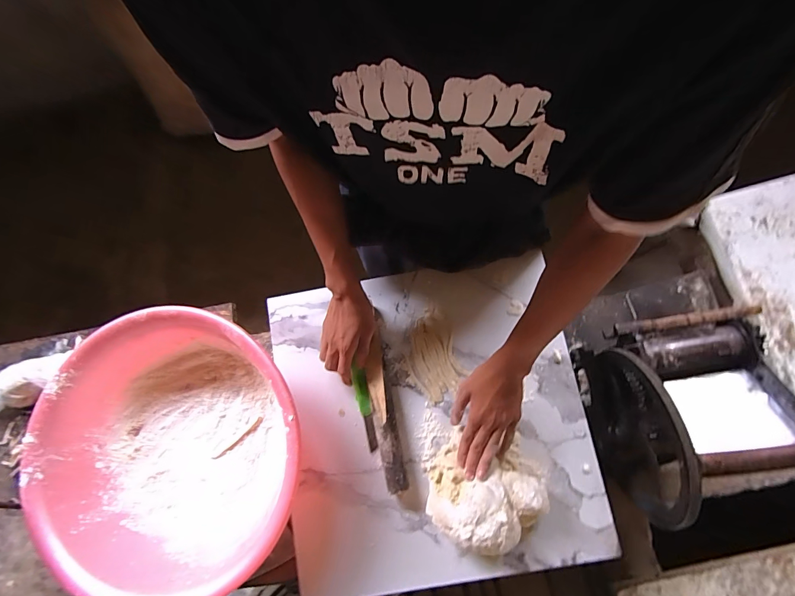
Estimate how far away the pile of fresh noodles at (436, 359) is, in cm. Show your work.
Endpoints: (415, 322), (444, 400)
True size ≈ 13.9 cm
Apparent size = √((444 − 415)² + (400 − 322)²) = 83 px
Focal length ≈ 370 px
Distance from the camera = focal length × true size / apparent size = 370 × 13.9 / 83 = 62.0 cm
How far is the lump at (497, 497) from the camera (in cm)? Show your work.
Endpoints: (458, 426), (458, 546)
True size ≈ 17.9 cm
Apparent size = 546 − 426 = 120 px
Distance from the camera = focal length × true size / apparent size = 370 × 17.9 / 120 = 55.2 cm
